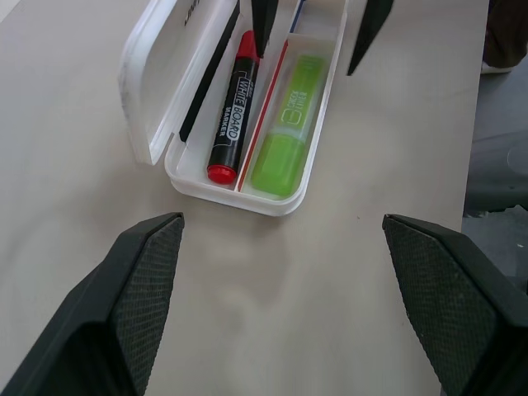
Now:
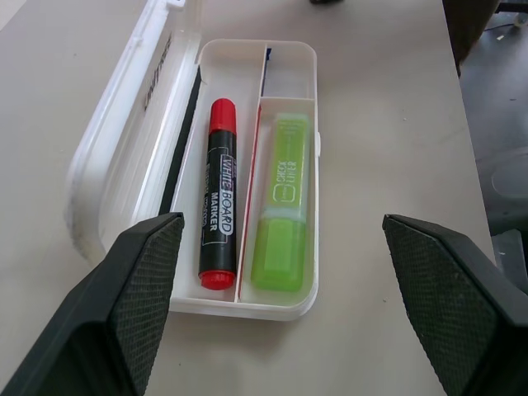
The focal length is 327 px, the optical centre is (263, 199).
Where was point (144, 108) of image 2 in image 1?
[184, 23]
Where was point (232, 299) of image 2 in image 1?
[232, 189]
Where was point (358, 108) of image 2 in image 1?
[376, 55]
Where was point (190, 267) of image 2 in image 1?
[204, 165]
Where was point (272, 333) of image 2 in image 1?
[260, 224]
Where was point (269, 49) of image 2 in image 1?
out of view
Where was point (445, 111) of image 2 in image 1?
[458, 69]
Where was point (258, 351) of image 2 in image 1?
[246, 234]
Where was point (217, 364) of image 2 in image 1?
[213, 237]
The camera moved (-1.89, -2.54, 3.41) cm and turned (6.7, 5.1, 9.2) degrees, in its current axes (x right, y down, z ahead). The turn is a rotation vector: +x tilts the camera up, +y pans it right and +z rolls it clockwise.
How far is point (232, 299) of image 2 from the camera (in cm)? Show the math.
In image 1: (232, 189)
Lens distortion: small
Without the rotation = (232, 189) rotated by (-6.7, -5.1, -9.2) degrees = (204, 235)
Parallax in y = 235 - 299 = -64 px
Pixels from centre = 235 - 199 = 36 px
Depth = (focal length × move down - pixels from centre × move ahead) / parallax = (327 × (-2.54) - 36 × 3.41) / (-64) = (-830.58 - 122.76) / (-64) = -953.34 / (-64) = 14.9 cm
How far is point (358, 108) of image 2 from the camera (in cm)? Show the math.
In image 1: (376, 55)
Lens distortion: small
Without the rotation = (376, 55) rotated by (-6.7, -5.1, -9.2) degrees = (321, 89)
Parallax in x = 321 - 358 = -37 px
Pixels from centre = 321 - 263 = 58 px
Depth = (focal length × move right - pixels from centre × move ahead) / parallax = (327 × (-1.89) - 58 × 3.41) / (-37) = (-618.03 - 197.78) / (-37) = -815.81 / (-37) = 22.0 cm
